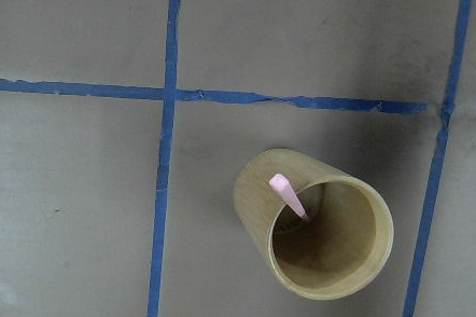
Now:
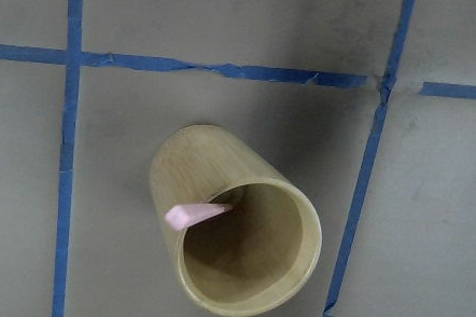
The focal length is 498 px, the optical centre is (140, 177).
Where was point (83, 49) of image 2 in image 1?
[177, 87]
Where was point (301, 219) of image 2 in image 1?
[373, 214]
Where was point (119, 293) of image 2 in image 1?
[206, 302]
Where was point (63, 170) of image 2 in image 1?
[159, 189]
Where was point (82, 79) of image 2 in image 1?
[176, 111]
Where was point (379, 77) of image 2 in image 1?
[438, 104]
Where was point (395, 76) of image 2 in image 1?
[453, 102]
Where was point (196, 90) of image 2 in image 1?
[273, 118]
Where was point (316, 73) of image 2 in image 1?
[379, 102]
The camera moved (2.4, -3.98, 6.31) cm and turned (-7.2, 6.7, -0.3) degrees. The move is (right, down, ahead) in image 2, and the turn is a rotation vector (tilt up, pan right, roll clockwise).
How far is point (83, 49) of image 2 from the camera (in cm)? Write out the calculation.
Same point in image 1: (177, 87)
Lens distortion: small
Without the rotation = (177, 87) rotated by (7.2, -6.7, 0.3) degrees = (120, 21)
Parallax in x = 120 - 83 = 37 px
Pixels from centre = 120 - 140 = -20 px
Depth = (focal length * move right - pixels from centre * move ahead) / parallax = (498 * 2.4 - (-20) * 6.31) / 37 = (1195.2 - (-126.2)) / 37 = 1321.4 / 37 = 35.7 cm
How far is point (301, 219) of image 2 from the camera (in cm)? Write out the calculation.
Same point in image 1: (373, 214)
Lens distortion: small
Without the rotation = (373, 214) rotated by (7.2, -6.7, 0.3) degrees = (305, 152)
Parallax in y = 152 - 219 = -67 px
Pixels from centre = 152 - 177 = -25 px
Depth = (focal length * move down - pixels from centre * move ahead) / parallax = (498 * (-3.98) - (-25) * 6.31) / (-67) = (-1982.04 - (-157.75)) / (-67) = -1824.29 / (-67) = 27.2 cm
